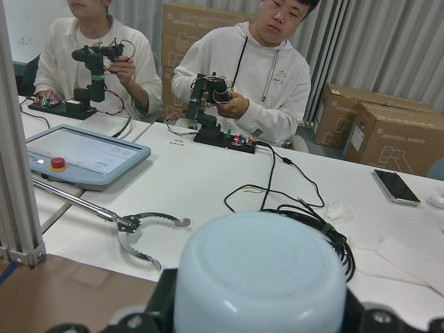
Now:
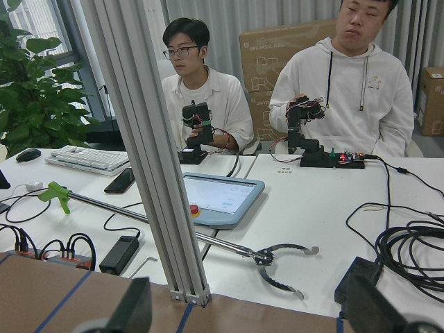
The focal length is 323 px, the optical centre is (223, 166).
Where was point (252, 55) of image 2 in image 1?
[174, 28]
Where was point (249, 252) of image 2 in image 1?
[112, 217]
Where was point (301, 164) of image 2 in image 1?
[195, 139]
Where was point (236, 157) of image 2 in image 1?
[128, 120]
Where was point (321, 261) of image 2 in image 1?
[190, 234]
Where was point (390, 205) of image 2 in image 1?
[269, 189]
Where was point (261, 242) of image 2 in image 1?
[131, 208]
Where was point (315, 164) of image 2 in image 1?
[208, 141]
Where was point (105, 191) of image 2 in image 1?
out of view
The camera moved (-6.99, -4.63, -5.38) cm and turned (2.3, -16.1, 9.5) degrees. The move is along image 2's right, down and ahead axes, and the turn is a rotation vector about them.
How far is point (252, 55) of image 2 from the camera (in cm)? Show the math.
Same point in image 1: (174, 28)
Lens distortion: small
With the camera's turn undone = (174, 28) rotated by (-2.3, 16.1, -9.5) degrees = (244, 47)
Disparity in x = 244 - 252 = -8 px, too small to triangulate
Estimated depth ≈ 275.9 cm
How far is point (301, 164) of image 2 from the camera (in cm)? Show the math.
Same point in image 1: (195, 139)
Lens distortion: small
With the camera's turn undone = (195, 139) rotated by (-2.3, 16.1, -9.5) degrees = (283, 149)
Disparity in x = 283 - 301 = -18 px
Pixels from centre = 283 - 223 = 60 px
Depth = (focal length * move right - pixels from centre * move ahead) / disparity = (323 * (-6.99) - 60 * (-5.38)) / (-18) = (-2257.77 - (-322.8)) / (-18) = -1934.97 / (-18) = 107.5 cm
